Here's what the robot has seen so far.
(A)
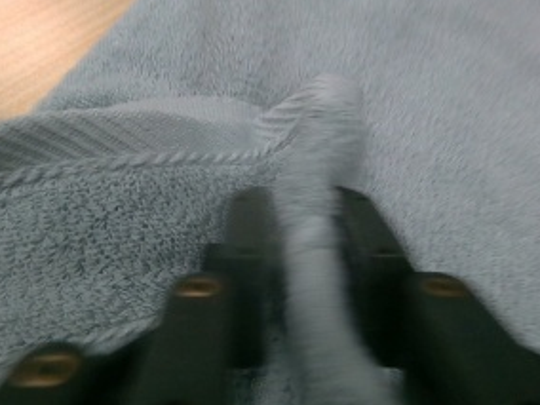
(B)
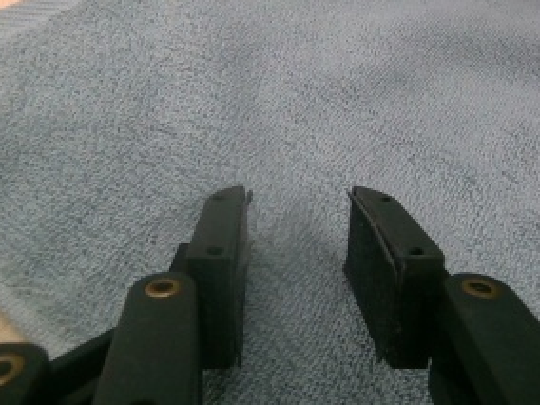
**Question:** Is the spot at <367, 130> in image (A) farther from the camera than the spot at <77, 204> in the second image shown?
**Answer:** yes

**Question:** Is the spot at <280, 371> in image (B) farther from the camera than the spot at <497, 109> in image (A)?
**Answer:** no

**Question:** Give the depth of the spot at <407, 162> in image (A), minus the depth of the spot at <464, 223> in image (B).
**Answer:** 29 mm

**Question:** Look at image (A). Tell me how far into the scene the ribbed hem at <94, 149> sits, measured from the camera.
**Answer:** approximately 110 mm

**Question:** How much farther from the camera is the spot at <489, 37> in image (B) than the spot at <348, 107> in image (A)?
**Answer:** 45 mm

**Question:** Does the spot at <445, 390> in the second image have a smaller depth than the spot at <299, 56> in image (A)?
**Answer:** yes

